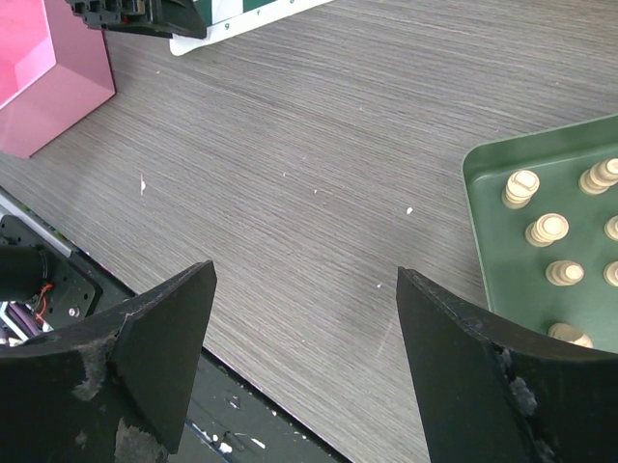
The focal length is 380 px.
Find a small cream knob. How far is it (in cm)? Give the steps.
Location: (550, 229)
Endpoints: (540, 217), (553, 242)
Size in pixels = √((553 − 540)² + (242 − 217)²) = 28 px
Actual size ≈ 1.6 cm
Distance = focal length × actual size / size in pixels = 380 × 1.6 / 28 = 21.7 cm
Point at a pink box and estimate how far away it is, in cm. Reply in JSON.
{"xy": [54, 63], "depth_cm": 36.3}
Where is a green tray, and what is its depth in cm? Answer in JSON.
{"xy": [558, 153], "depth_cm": 24.8}
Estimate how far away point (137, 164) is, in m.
0.405
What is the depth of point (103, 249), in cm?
40.9
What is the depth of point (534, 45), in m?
0.268
